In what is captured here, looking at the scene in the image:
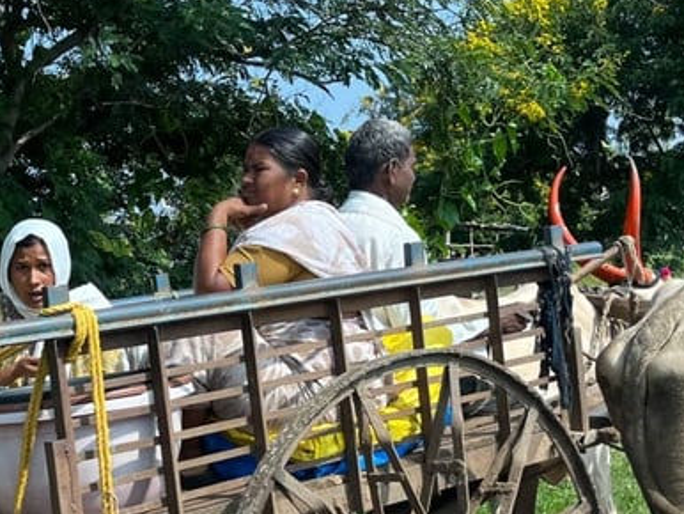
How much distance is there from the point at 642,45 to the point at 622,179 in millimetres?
1505

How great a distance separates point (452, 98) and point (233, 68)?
144 centimetres

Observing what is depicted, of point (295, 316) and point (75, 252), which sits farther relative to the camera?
point (75, 252)

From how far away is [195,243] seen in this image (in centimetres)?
960

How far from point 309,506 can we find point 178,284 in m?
6.36

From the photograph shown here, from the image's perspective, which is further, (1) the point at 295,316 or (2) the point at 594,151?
(2) the point at 594,151

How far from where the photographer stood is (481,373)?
364 cm

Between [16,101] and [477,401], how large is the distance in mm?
5128

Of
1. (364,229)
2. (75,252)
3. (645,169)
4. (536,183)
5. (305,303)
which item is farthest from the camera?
(645,169)

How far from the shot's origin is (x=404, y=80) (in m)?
8.82

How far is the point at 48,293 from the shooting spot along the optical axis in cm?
314

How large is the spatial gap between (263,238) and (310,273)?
173 millimetres

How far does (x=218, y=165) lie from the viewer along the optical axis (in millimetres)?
9528

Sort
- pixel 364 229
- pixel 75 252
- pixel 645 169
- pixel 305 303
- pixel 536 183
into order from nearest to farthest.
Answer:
1. pixel 305 303
2. pixel 364 229
3. pixel 75 252
4. pixel 536 183
5. pixel 645 169

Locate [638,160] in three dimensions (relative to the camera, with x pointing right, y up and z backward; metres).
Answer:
(3.06, 0.98, -14.86)

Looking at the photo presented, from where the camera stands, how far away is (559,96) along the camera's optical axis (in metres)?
9.61

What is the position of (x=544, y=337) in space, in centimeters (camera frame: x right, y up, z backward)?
(62, -25, -428)

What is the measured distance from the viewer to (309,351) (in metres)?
3.80

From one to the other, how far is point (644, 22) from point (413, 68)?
645cm

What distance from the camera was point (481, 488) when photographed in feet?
12.9

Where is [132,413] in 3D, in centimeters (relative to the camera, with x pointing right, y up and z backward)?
(-52, -39, -337)

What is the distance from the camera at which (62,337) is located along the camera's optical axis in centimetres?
303

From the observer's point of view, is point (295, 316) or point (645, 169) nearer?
point (295, 316)
